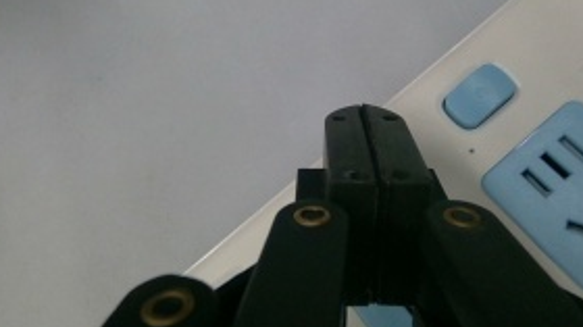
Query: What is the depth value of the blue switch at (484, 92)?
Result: 4.7 inches
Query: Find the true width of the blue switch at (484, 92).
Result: 0.4 inches
